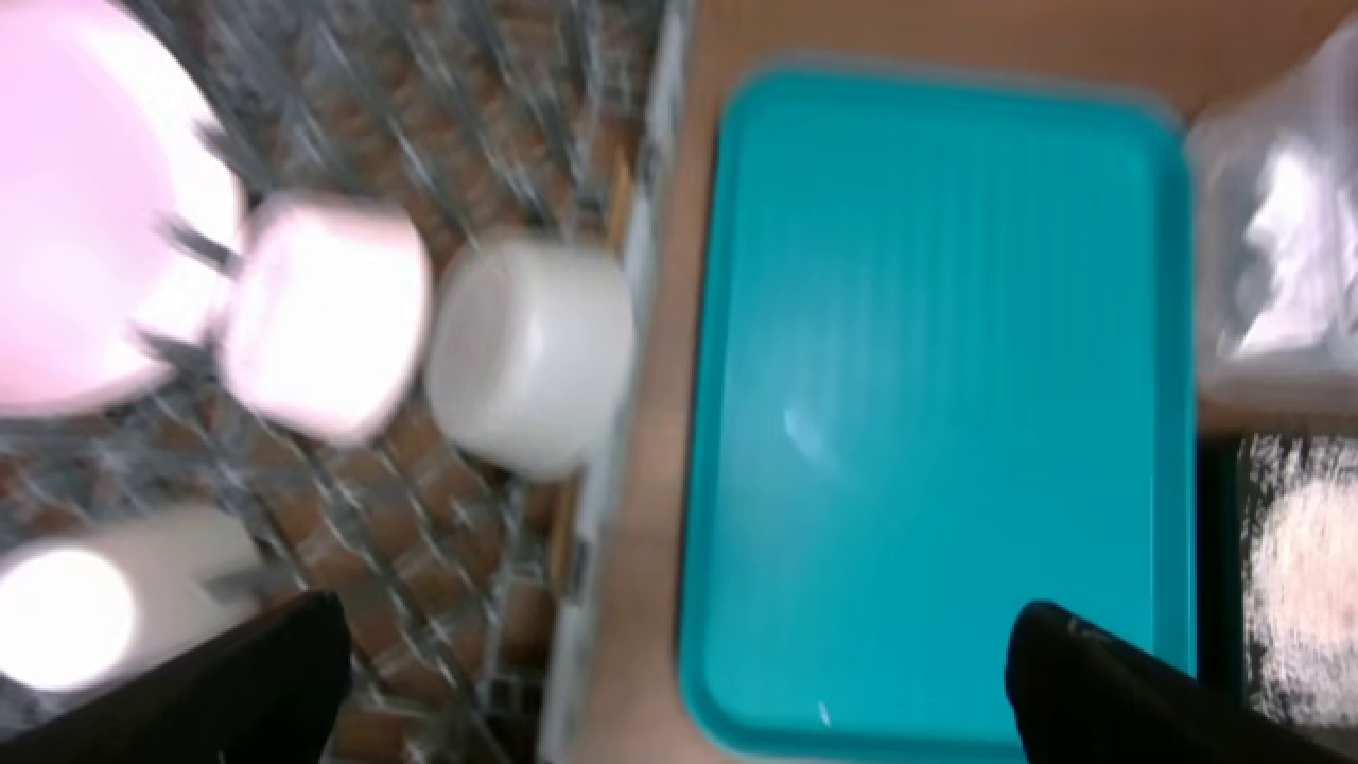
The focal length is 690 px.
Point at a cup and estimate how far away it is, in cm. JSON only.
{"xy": [535, 325], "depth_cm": 28.1}
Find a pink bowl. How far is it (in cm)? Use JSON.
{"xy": [111, 172], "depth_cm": 32.3}
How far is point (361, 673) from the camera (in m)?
0.374
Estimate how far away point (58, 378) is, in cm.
30.6
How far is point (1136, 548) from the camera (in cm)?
41.9
